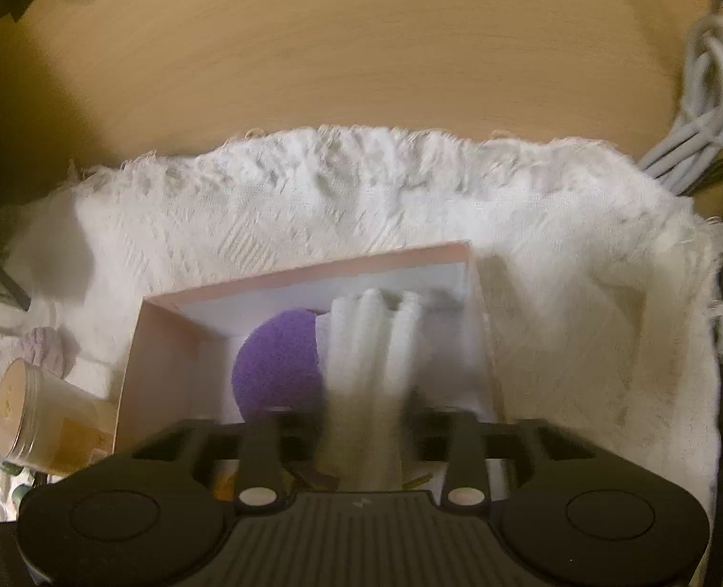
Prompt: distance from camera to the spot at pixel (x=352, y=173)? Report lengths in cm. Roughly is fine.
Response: Approximately 22 cm

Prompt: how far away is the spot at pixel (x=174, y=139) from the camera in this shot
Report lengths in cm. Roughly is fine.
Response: Approximately 23 cm

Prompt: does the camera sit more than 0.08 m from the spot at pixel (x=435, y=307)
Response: Yep

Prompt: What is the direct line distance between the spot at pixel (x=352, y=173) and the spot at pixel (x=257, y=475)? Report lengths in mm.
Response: Approximately 195 mm

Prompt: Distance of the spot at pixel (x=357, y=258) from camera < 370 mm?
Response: Yep

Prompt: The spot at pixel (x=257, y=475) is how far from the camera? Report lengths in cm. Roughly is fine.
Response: Approximately 6 cm

